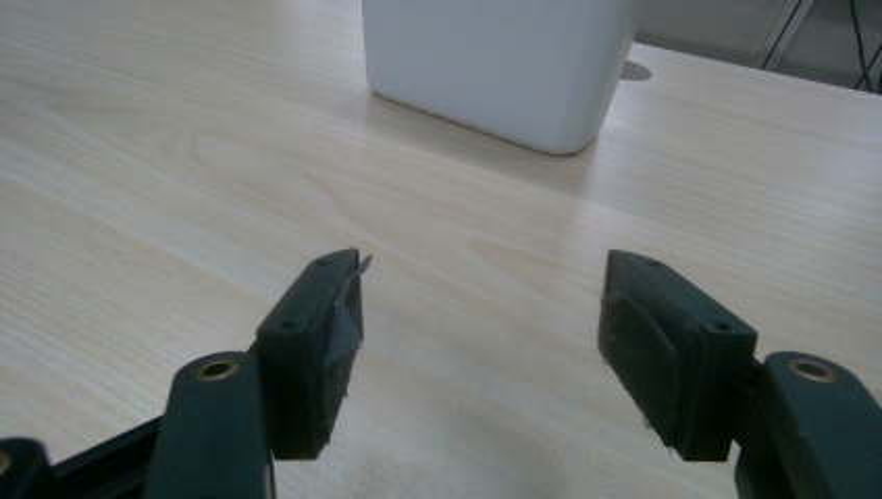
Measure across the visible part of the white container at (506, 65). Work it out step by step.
True span ≈ 14.2 cm
Opposite edges: (369, 76), (618, 76)
Span in pixels = 618 − 369 = 249 px
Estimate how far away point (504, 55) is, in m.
0.222
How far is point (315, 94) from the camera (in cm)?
28.1
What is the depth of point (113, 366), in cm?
13.5
